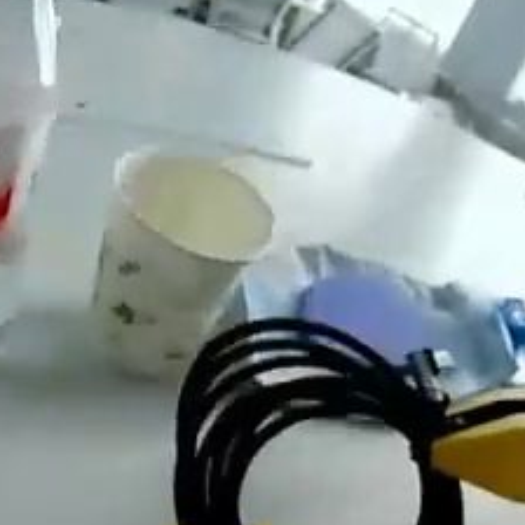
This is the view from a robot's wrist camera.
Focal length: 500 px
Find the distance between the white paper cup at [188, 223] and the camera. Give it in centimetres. 22.0 cm
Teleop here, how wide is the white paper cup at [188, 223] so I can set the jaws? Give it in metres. 0.052 m
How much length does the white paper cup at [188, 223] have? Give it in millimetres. 99 mm
